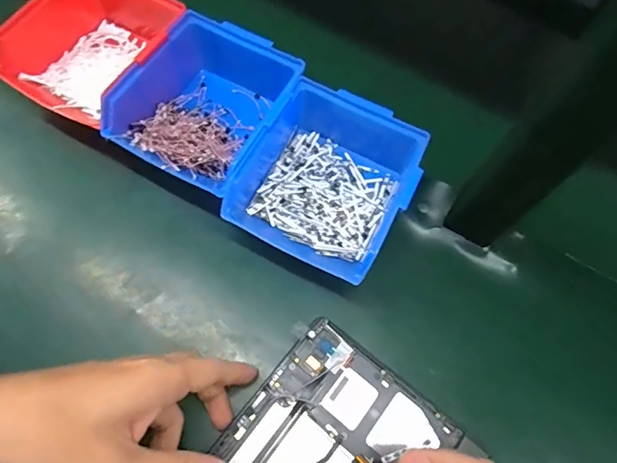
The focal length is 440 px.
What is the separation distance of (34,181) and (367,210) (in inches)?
11.51

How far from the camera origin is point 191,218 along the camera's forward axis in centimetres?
38.5

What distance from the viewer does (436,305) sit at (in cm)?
37.1

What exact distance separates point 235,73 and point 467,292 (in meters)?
0.31

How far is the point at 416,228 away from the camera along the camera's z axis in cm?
39.4

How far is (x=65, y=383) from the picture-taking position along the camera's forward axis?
0.740 feet

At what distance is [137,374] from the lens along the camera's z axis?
24.2 centimetres

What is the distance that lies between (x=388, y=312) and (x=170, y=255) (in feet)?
0.62

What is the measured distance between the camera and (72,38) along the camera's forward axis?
0.43 m

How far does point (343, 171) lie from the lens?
0.41 m

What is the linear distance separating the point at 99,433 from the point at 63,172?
25.9 centimetres

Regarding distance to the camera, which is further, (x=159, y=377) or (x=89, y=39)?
(x=89, y=39)

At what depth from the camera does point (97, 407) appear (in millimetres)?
222

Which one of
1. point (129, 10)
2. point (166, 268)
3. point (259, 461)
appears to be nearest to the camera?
point (259, 461)

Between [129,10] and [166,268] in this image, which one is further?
[129,10]

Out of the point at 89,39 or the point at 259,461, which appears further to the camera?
the point at 89,39

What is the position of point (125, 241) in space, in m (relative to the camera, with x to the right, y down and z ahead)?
(-0.154, 0.009, 0.373)

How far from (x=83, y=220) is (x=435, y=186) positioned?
311mm

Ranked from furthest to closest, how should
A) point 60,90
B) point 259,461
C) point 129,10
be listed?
point 129,10, point 60,90, point 259,461

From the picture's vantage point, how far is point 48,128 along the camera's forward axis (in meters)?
0.41

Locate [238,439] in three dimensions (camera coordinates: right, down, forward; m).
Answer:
(-0.047, 0.138, 0.294)

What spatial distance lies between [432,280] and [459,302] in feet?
0.09

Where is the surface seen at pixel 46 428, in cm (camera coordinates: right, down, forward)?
(-12.4, 9.3, 21.1)
